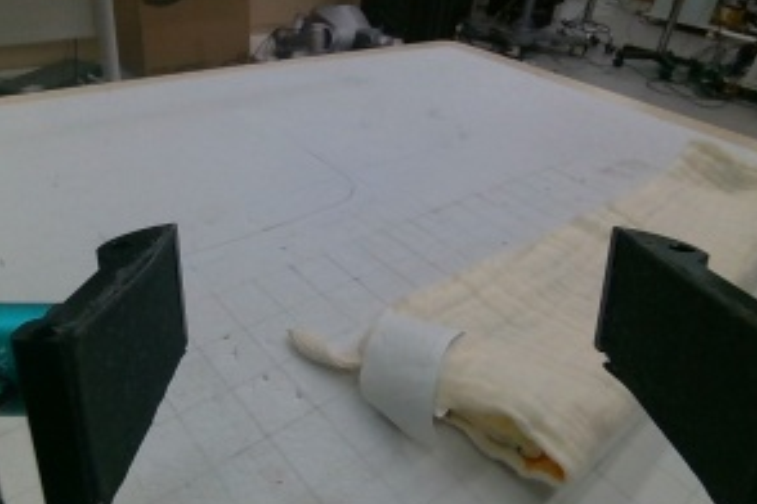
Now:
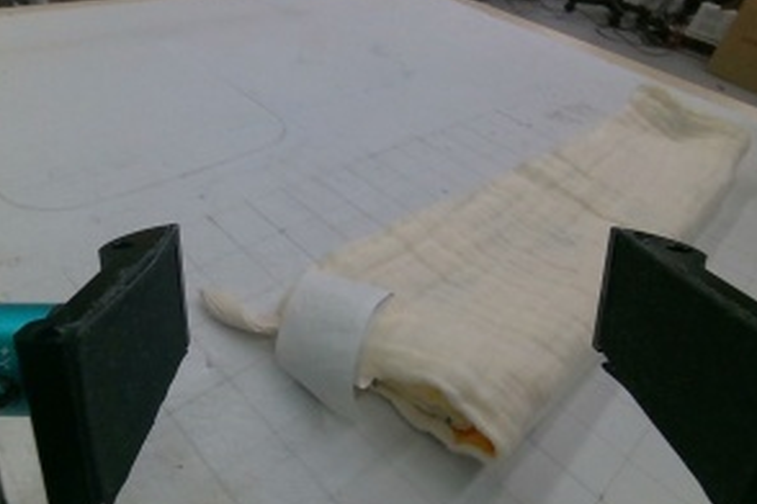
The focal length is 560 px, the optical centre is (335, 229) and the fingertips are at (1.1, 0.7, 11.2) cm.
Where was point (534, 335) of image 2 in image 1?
[595, 373]
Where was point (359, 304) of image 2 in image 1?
[434, 341]
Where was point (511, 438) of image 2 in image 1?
[578, 464]
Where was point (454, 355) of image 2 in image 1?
[523, 388]
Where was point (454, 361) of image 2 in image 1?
[523, 393]
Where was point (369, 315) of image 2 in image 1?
[443, 350]
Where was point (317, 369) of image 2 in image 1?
[398, 399]
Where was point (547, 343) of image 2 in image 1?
[608, 380]
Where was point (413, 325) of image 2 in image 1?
[483, 361]
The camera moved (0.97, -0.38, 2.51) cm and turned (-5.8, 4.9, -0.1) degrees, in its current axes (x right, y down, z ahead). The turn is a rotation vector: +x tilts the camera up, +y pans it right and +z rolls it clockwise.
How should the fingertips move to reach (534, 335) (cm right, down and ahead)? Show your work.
In image 1: (595, 373)
Lens distortion: small
With the camera's turn undone = (595, 373) rotated by (5.8, -4.9, 0.1) degrees = (534, 310)
Disparity in y = 310 - 335 = -25 px
Pixels from centre = 310 - 229 = 81 px
Depth = (focal length × move down - pixels from centre × move ahead) / disparity = (560 × (-0.38) - 81 × 2.51) / (-25) = (-212.8 - 203.31) / (-25) = -416.11 / (-25) = 16.6 cm
Right of the camera = (x - centre x) × depth / focal length = (534 - 335) × 16.6 / 560 = 5.9 cm
Down from the camera = (y - centre y) × depth / focal length = (335 - 229) × 16.6 / 560 = 3.1 cm
Offset = (right, down, depth) - fingertips = (5.9, 3.1, 16.6) - (1.1, 0.7, 11.2) = (4.8, 2.4, 5.4) cm
Between the fingers? no
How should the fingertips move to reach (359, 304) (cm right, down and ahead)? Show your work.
In image 1: (434, 341)
Lens distortion: small
With the camera's turn undone = (434, 341) rotated by (5.8, -4.9, 0.1) degrees = (384, 282)
Disparity in x = 384 - 359 = 25 px
Pixels from centre = 384 - 335 = 49 px
Depth = (focal length × move right - pixels from centre × move ahead) / disparity = (560 × 0.97 - 49 × 2.51) / 25 = (543.2 - 122.99) / 25 = 420.21 / 25 = 16.8 cm
Right of the camera = (x - centre x) × depth / focal length = (359 - 335) × 16.8 / 560 = 0.7 cm
Down from the camera = (y - centre y) × depth / focal length = (304 - 229) × 16.8 / 560 = 2.2 cm
Offset = (right, down, depth) - fingertips = (0.7, 2.2, 16.8) - (1.1, 0.7, 11.2) = (-0.4, 1.5, 5.6) cm
Between the fingers? no
